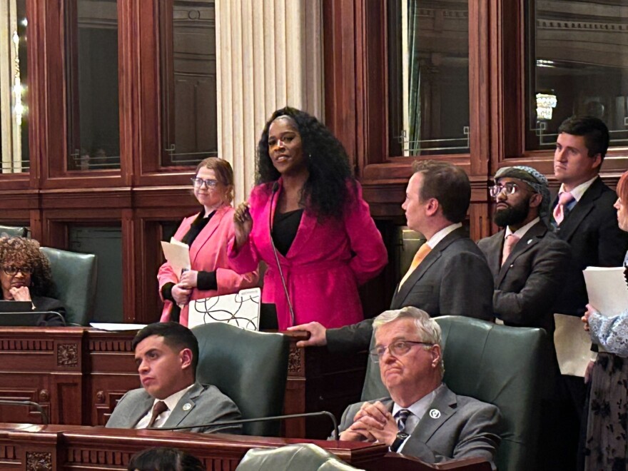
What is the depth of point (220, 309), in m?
8.95
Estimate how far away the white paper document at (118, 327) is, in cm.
971.1
